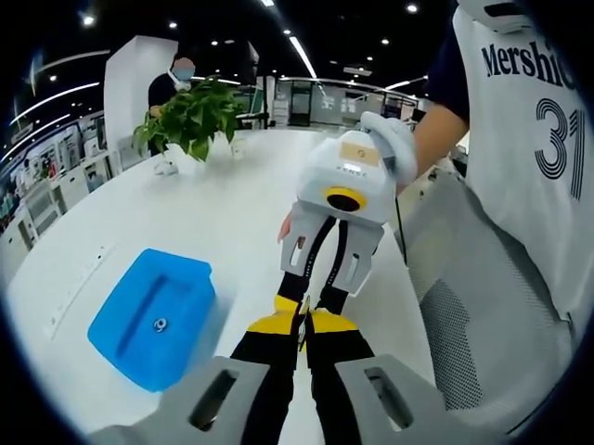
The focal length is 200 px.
**Question:** Depth comparison between pixel (174, 159) and pixel (397, 158): which is farther?
A: pixel (397, 158)
B: pixel (174, 159)
**Answer:** B

**Question:** Pixel (349, 203) vs pixel (350, 257): is the first one nearer the camera?
A: Yes
B: No
**Answer:** A

**Question:** how far away is pixel (274, 199) from the camera in this shot
A: 1004 millimeters
B: 470 millimeters
**Answer:** B

**Question:** How far does pixel (233, 261) lie from the point of view of this shot?
A: 291 millimeters
B: 75 millimeters
C: 148 millimeters
D: 572 millimeters
**Answer:** A

**Question:** How far away from the viewer does pixel (202, 156) sit?
A: 528 millimeters
B: 257 millimeters
C: 1083 millimeters
D: 125 millimeters
**Answer:** A

**Question:** How far from pixel (349, 203) is pixel (233, 261)?
A: 224 millimeters
B: 440 millimeters
**Answer:** A

